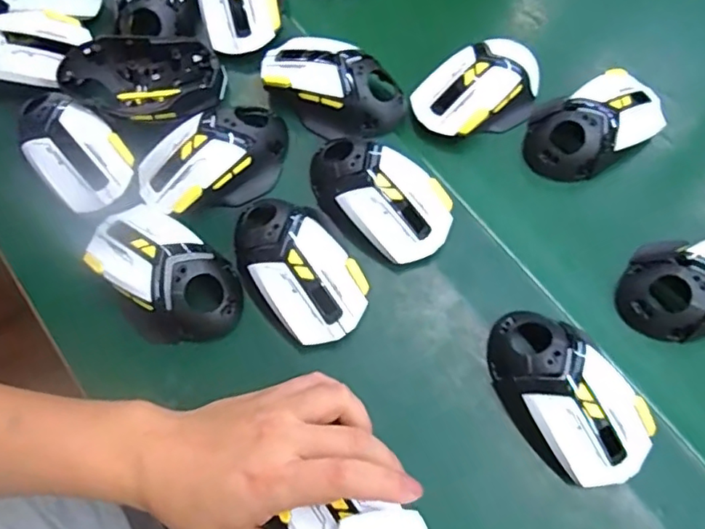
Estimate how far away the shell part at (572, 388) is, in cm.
36.6
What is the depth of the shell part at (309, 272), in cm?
39.5
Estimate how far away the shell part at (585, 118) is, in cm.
45.4
